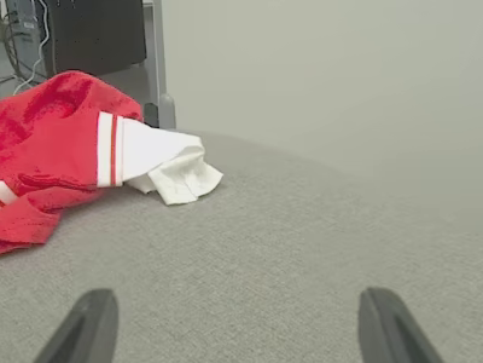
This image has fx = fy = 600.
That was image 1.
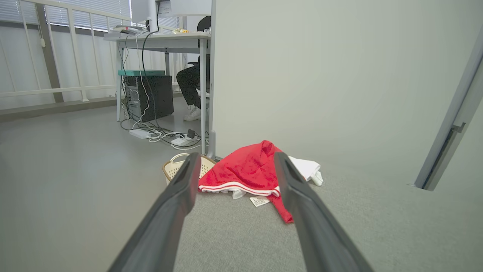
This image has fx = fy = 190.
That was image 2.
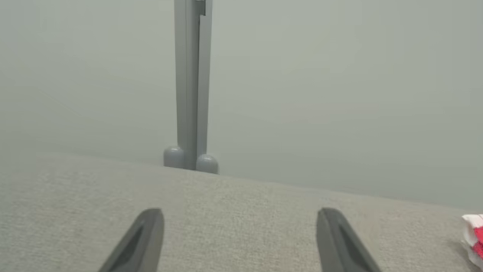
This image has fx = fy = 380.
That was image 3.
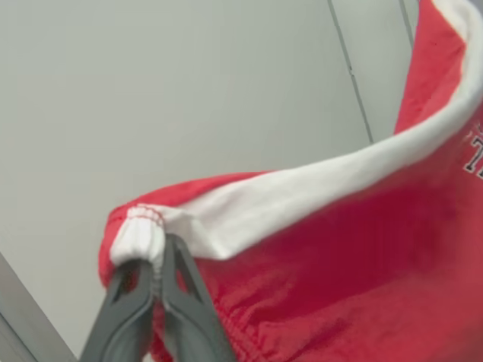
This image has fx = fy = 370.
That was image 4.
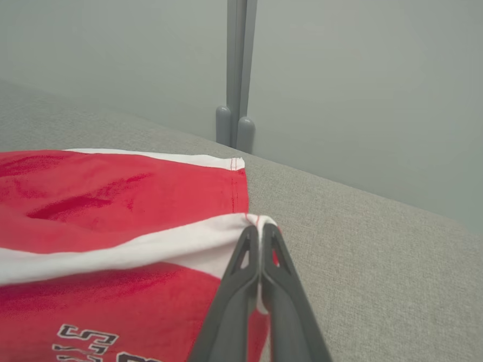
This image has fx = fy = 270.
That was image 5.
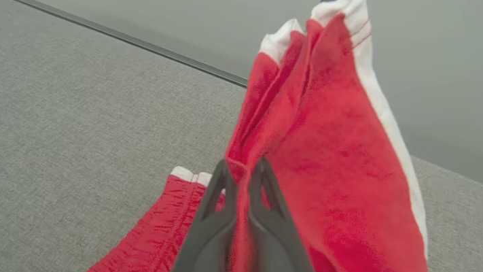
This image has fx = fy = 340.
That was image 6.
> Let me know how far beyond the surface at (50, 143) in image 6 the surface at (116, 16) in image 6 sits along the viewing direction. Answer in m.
0.510
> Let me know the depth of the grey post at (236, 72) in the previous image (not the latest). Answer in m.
0.608
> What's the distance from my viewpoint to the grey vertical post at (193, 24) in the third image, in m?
0.622
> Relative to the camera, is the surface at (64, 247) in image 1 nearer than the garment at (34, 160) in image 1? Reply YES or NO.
YES
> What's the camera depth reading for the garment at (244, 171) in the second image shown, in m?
0.380
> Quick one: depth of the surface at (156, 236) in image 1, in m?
0.373
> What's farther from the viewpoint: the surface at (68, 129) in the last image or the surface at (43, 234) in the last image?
surface at (68, 129) in the last image
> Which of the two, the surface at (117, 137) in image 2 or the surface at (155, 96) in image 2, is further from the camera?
surface at (155, 96) in image 2
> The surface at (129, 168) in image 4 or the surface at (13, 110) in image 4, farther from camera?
surface at (129, 168) in image 4
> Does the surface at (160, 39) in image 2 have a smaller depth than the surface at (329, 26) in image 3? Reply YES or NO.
NO
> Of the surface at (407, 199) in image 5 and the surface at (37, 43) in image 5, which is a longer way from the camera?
surface at (37, 43) in image 5
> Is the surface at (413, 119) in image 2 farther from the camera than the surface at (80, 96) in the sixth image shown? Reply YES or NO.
YES
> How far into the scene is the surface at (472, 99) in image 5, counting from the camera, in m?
0.426
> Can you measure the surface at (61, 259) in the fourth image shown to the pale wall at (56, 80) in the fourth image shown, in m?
0.240
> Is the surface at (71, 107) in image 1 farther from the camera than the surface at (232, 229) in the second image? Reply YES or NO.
YES
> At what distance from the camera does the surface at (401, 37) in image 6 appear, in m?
0.475
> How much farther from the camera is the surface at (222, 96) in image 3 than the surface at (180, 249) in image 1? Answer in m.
0.290
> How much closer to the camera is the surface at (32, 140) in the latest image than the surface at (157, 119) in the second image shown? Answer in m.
1.522
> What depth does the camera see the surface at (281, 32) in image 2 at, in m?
0.772
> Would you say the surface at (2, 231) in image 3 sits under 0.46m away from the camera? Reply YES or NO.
YES
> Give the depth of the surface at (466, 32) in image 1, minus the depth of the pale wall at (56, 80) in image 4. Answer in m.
0.253
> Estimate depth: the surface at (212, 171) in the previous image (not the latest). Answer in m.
0.315
